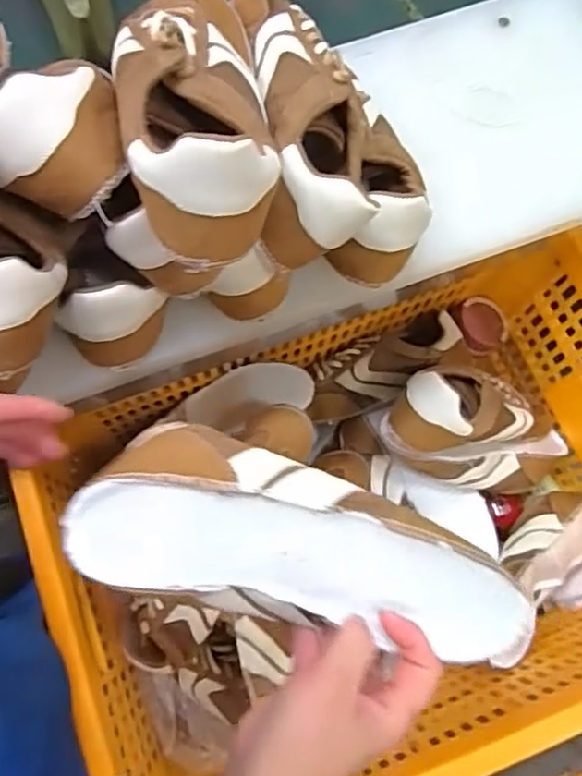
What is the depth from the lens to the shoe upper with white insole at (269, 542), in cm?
33.8
